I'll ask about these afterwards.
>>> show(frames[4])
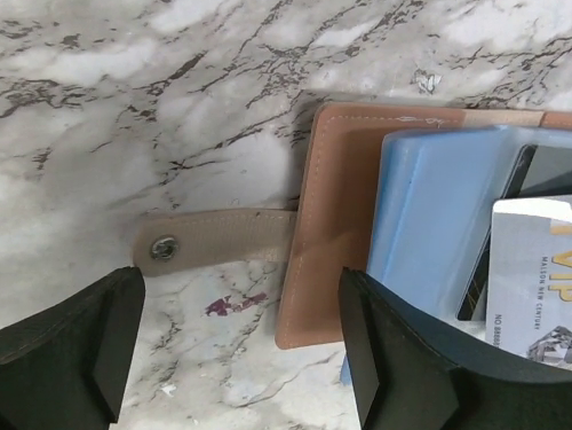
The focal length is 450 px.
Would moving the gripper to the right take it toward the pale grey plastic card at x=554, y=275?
yep
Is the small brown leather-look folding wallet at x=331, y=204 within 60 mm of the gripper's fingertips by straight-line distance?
yep
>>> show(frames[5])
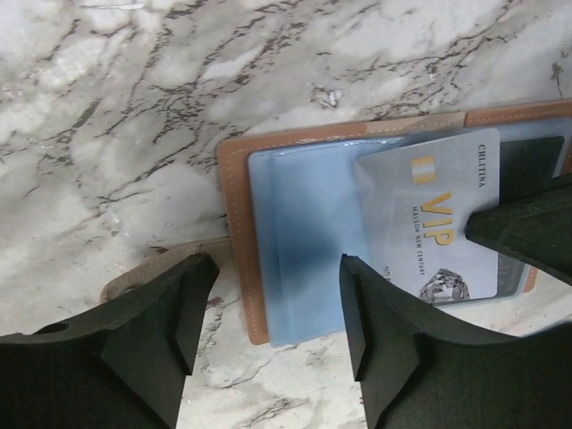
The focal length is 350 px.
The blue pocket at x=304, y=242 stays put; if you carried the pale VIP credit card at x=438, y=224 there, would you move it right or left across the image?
left
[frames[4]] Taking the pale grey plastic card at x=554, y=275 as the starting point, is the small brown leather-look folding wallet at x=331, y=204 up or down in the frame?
up
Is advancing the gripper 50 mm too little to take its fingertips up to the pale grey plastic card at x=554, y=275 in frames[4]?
nope
